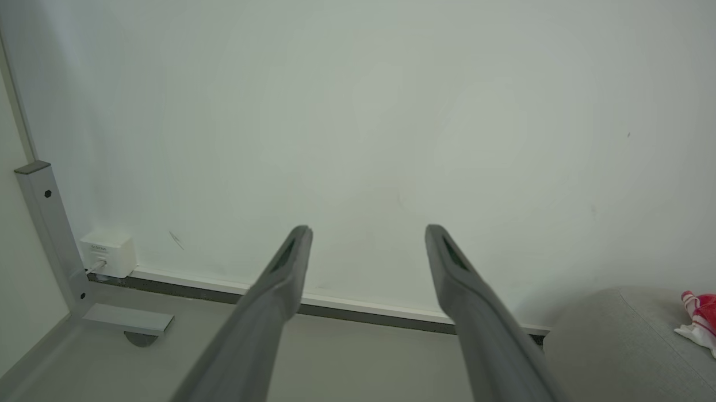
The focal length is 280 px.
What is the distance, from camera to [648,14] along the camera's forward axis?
43.1cm

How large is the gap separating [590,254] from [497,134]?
0.404 meters

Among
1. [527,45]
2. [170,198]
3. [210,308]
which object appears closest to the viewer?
[527,45]

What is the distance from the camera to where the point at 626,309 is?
48.9 cm

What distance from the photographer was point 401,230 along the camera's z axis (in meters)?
0.614

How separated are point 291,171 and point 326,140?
0.095 metres

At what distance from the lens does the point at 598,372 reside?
0.478 meters

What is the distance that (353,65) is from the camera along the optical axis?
476 mm

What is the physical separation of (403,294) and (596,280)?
1.613 ft

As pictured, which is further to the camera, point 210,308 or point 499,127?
point 210,308

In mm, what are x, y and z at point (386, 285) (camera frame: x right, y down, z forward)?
(72, 211, 684)

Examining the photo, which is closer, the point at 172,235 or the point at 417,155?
the point at 417,155

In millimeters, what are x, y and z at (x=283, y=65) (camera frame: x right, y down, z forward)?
(-124, -228, 477)

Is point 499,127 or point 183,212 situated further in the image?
point 183,212

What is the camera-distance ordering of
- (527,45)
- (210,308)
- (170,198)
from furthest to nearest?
(210,308)
(170,198)
(527,45)

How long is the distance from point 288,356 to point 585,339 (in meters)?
0.620

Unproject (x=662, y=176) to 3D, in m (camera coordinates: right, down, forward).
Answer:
(0.640, -0.052, 0.552)

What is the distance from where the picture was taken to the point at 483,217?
0.598 meters

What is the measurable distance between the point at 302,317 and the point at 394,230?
13.31 inches

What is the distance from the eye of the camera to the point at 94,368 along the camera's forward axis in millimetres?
503

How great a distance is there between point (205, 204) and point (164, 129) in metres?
0.161

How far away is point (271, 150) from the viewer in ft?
1.771

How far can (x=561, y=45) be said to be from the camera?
456mm
